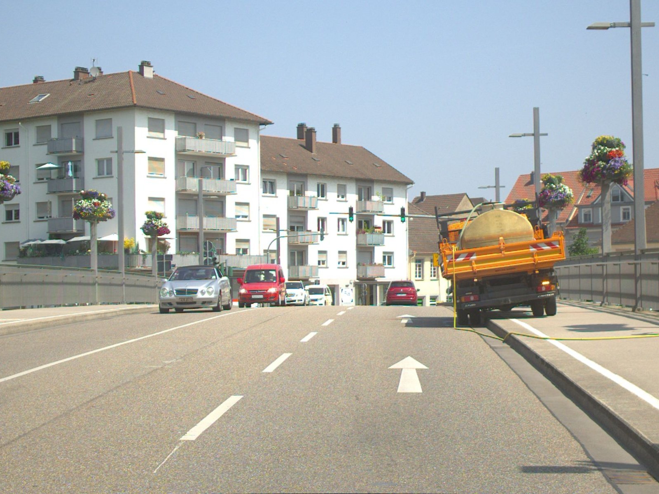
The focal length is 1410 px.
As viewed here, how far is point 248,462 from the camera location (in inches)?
395

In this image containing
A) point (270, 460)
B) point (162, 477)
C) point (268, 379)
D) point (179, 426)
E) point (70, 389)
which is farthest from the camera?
point (268, 379)

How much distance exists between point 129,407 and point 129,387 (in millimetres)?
1810

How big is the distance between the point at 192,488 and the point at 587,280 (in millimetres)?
32721

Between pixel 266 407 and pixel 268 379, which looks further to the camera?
pixel 268 379

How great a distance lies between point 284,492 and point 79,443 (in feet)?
8.48

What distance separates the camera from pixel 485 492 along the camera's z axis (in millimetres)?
8882

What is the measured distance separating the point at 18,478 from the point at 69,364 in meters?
9.70

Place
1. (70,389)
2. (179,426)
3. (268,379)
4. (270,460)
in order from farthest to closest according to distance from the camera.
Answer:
(268,379) > (70,389) > (179,426) > (270,460)

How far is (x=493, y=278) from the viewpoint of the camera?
28.2 metres

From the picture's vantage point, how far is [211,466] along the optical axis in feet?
32.2

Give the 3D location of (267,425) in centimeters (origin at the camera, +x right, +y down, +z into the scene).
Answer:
(-53, 151, 1206)

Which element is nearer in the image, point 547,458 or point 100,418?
point 547,458

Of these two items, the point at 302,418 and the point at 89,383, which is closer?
the point at 302,418

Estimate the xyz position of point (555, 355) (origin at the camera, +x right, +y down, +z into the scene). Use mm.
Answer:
(2921, 1393, 18208)

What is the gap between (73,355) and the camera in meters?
20.9

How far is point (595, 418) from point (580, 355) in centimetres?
530

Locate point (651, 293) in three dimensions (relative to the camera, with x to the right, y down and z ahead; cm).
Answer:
(672, 97, 2943)

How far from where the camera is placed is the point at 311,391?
593 inches

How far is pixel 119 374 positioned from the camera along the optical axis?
55.7 feet

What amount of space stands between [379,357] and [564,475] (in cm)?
1039

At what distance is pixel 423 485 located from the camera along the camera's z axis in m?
9.07

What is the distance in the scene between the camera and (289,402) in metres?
13.9
